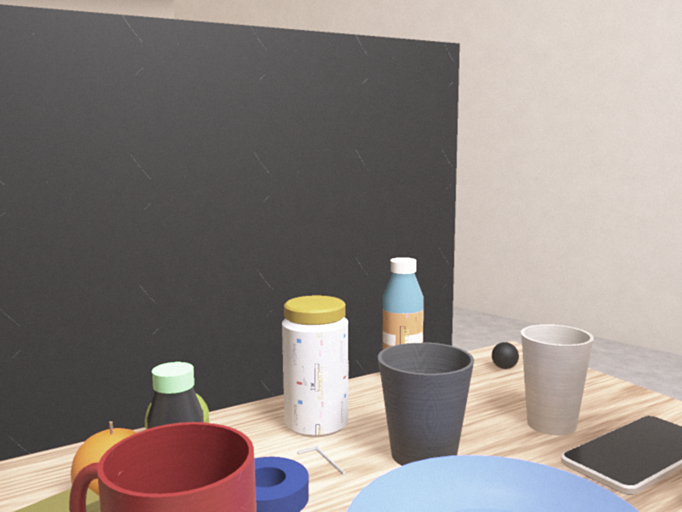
Is the ball @ (505, 355) nearer the camera than point (243, 498), or is it the reverse? Going with point (243, 498).
Length of the straight line joining the cup @ (554, 375) and the bottle @ (402, 305)? ~19.7 cm
Camera distance of the bottle @ (402, 305)? The depth is 75.7 cm.
Along the viewing direction, how far away is the cup @ (554, 375)? That's 62.4 cm.
